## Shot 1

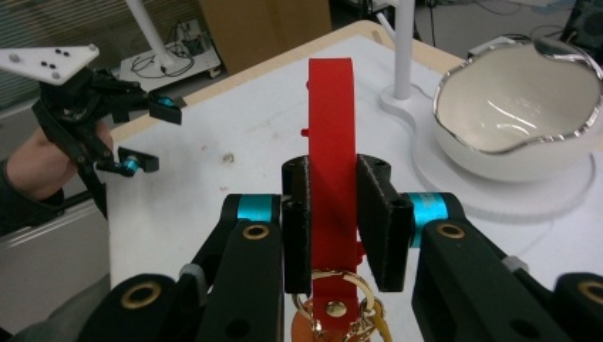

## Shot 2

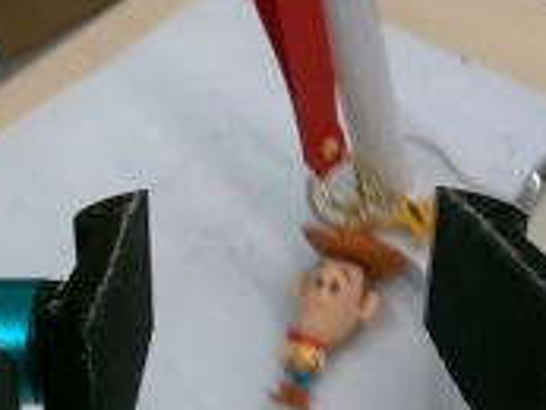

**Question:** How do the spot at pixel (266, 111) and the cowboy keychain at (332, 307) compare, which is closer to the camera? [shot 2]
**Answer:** cowboy keychain at (332, 307)

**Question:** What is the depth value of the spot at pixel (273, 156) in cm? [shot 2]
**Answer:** 33.7

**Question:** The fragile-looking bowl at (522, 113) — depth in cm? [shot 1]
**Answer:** 30.9

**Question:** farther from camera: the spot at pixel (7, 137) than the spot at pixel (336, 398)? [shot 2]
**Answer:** yes

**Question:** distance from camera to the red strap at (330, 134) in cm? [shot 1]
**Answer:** 10.6

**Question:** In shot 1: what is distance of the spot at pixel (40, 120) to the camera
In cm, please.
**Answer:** 30.6

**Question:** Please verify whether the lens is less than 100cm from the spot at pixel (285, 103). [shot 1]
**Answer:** yes

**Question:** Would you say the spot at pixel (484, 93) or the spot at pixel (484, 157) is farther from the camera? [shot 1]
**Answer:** spot at pixel (484, 93)

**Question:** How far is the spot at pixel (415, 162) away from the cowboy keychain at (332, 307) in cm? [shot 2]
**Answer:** 8.0

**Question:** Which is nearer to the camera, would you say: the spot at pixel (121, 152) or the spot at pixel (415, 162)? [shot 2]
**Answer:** spot at pixel (415, 162)

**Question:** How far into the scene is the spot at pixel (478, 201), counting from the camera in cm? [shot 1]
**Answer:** 28.9

